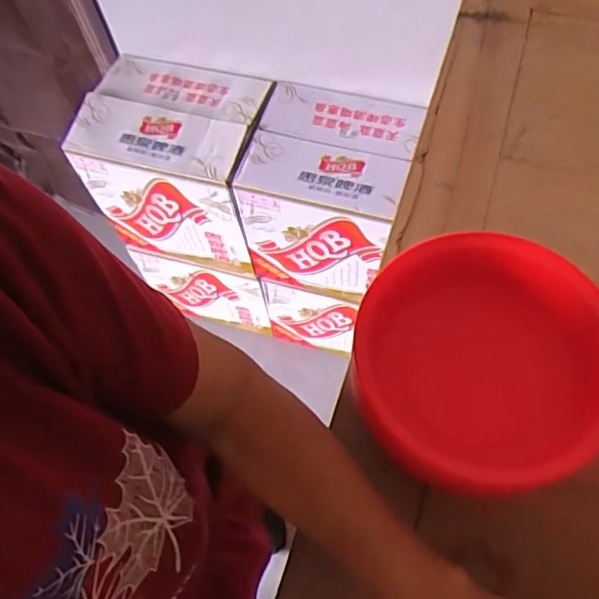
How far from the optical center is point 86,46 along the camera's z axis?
3.454ft

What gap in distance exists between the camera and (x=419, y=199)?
551 mm

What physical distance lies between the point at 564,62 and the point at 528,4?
0.376 feet

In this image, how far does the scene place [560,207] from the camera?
53.2cm

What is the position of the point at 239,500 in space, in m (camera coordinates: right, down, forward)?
(-0.051, 0.171, 0.489)

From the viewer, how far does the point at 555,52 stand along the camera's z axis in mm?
598

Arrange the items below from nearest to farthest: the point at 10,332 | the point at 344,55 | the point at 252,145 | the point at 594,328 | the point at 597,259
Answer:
1. the point at 10,332
2. the point at 594,328
3. the point at 597,259
4. the point at 252,145
5. the point at 344,55

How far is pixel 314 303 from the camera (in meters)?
1.169

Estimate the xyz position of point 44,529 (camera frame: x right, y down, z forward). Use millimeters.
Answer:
(-112, 101, 254)

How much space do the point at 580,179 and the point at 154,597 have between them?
0.495 m

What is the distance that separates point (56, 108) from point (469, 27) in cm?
89.3

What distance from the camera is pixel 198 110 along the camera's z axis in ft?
3.118

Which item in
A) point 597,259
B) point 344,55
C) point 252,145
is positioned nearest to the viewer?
point 597,259

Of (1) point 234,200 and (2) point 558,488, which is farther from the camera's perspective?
(1) point 234,200

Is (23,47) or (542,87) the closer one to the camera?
(542,87)

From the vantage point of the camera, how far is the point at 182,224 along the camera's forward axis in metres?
1.045

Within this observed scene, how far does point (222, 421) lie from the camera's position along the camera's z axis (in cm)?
37.0

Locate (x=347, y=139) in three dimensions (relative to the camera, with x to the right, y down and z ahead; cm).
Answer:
(7.7, -25.5, 91.8)

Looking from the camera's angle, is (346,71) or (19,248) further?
(346,71)

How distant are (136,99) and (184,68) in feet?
0.351

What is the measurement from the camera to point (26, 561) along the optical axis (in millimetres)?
245

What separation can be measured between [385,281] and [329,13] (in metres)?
0.702

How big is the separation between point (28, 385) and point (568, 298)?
0.337m
